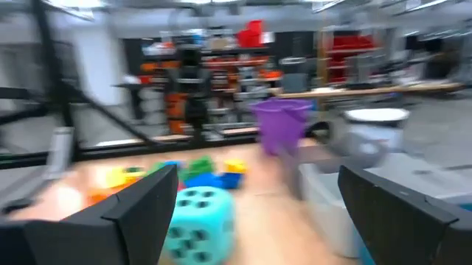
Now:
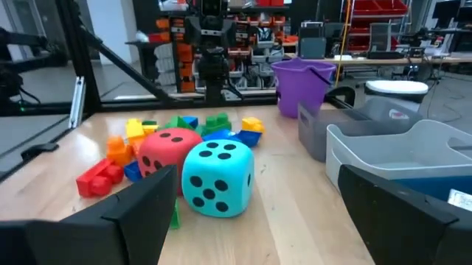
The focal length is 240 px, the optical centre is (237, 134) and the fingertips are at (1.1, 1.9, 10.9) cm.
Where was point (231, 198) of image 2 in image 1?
[209, 248]
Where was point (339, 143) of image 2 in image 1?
[313, 183]
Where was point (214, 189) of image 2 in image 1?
[192, 239]
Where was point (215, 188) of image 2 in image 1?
[194, 238]
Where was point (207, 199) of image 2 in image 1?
[186, 249]
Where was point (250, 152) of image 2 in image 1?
[228, 198]
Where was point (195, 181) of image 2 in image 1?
[173, 232]
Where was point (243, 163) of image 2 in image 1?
[221, 210]
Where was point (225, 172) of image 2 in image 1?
[203, 221]
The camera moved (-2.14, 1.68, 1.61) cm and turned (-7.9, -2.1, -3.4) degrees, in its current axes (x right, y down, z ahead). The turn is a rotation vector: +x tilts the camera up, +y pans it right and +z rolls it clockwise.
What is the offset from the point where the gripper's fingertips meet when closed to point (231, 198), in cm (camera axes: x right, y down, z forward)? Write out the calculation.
Match in image 1: (209, 248)
Lens distortion: small
With the camera's turn undone = (209, 248) rotated by (7.9, 2.1, 3.4) degrees = (214, 208)
Shift in x = 214 - 231 = -17 px
Pixels from centre = 214 - 237 = -23 px
Depth = (focal length * move right - pixels from centre * move ahead) / shift = (240 * (-2.14) - (-23) * 1.61) / (-17) = (-513.6 - (-37.03)) / (-17) = -476.57 / (-17) = 28.0 cm
Right of the camera = (x - centre x) * depth / focal length = (231 - 237) * 28.0 / 240 = -0.7 cm
Down from the camera = (y - centre y) * depth / focal length = (198 - 134) * 28.0 / 240 = 7.5 cm
Offset = (right, down, depth) - fingertips = (-0.7, 7.5, 28.0) - (1.1, 1.9, 10.9) = (-1.8, 5.6, 17.1) cm
If I closed now, would that point be between the fingertips? no
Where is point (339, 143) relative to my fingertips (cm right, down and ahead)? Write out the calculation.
Match in image 1: (313, 183)
Lens distortion: small
With the camera's turn undone = (313, 183) rotated by (7.9, 2.1, 3.4) degrees = (319, 154)
Shift in x = 319 - 339 = -20 px
Pixels from centre = 319 - 237 = 82 px
Depth = (focal length * move right - pixels from centre * move ahead) / shift = (240 * (-2.14) - 82 * 1.61) / (-20) = (-513.6 - 132.02) / (-20) = -645.62 / (-20) = 32.3 cm
Right of the camera ~ 13.9 cm
Down from the camera ~ 1.2 cm
Offset = (right, down, depth) - fingertips = (13.9, 1.2, 32.3) - (1.1, 1.9, 10.9) = (12.8, -0.7, 21.4) cm
If I closed now, would that point be between the fingertips? no
